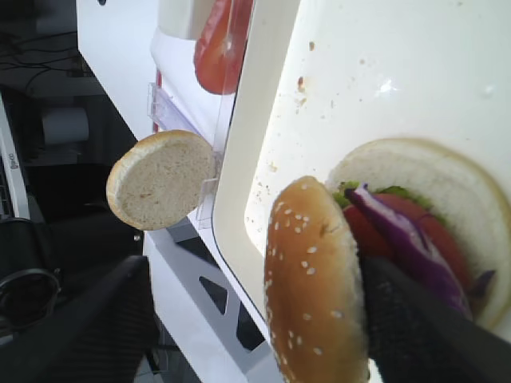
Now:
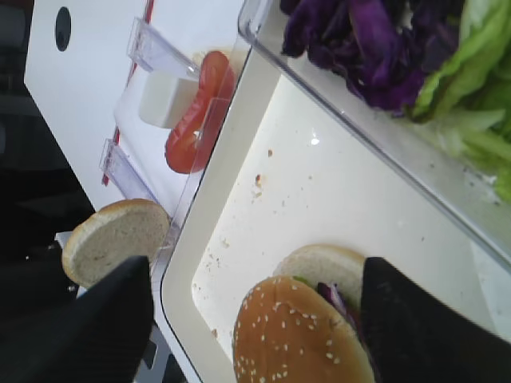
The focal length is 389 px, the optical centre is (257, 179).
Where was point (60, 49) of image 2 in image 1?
[100, 4]
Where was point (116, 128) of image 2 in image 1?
[157, 69]
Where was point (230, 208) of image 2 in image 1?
[274, 126]
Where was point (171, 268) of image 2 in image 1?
[219, 201]
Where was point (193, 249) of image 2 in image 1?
[240, 179]
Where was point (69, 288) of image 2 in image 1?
[134, 238]
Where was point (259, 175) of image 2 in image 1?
[301, 78]
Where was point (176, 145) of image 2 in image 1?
[204, 57]
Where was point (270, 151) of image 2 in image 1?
[311, 43]
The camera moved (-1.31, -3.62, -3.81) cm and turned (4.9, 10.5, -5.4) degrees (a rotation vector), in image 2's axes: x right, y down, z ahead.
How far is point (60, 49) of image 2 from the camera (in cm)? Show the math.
In image 1: (100, 4)
Lens distortion: small
With the camera's turn undone = (100, 4) rotated by (-4.9, -10.5, 5.4) degrees = (35, 11)
Parallax in y = 11 − 49 = -38 px
Pixels from centre = 11 − 179 = -168 px
Depth = (focal length × move down − pixels from centre × move ahead) ÷ parallax = (389 × (-3.62) − (-168) × (-3.81)) ÷ (-38) = (-1408.18 − 640.08) ÷ (-38) = -2048.26 ÷ (-38) = 53.9 cm
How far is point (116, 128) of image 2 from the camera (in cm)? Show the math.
In image 1: (157, 69)
Lens distortion: small
With the camera's turn undone = (157, 69) rotated by (-4.9, -10.5, 5.4) degrees = (90, 86)
Parallax in y = 86 − 128 = -42 px
Pixels from centre = 86 − 179 = -93 px
Depth = (focal length × move down − pixels from centre × move ahead) ÷ parallax = (389 × (-3.62) − (-93) × (-3.81)) ÷ (-42) = (-1408.18 − 354.33) ÷ (-42) = -1762.51 ÷ (-42) = 42.0 cm
